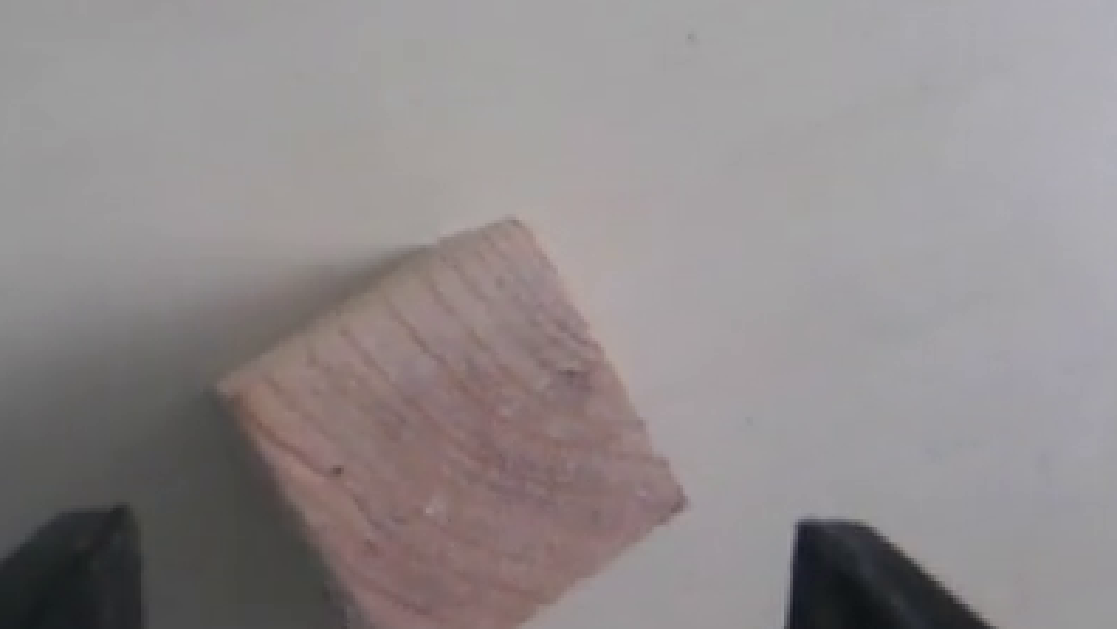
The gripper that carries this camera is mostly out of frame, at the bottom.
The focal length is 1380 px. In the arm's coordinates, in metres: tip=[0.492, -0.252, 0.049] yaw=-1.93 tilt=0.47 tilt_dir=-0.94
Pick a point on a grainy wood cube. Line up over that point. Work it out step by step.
Grainy wood cube: pixel (449, 435)
Spot straight below the gripper: (404, 550)
Offset right in the picture ≈ 0.005 m
Offset up in the picture ≈ 0.013 m
Picture right, in the arm's axes = (cos(yaw), sin(yaw)) = (cos(-1.93), sin(-1.93)) = (-0.352, -0.936)
Picture up, in the arm's axes = (-sin(yaw), cos(yaw)) = (0.936, -0.352)
Move = offset right * picture right + offset up * picture up = 0.005 * (-0.352, -0.936) + 0.013 * (0.936, -0.352) = (0.010, -0.009) m
Goal = tip + move = (0.492, -0.252) + (0.010, -0.009) = (0.502, -0.261) m
Distance to move = sqrt(0.010^2 + (-0.009)^2) = 0.013 m
Lined up to begin with (within 0.02 m)? 0.013 < 0.02, so yes
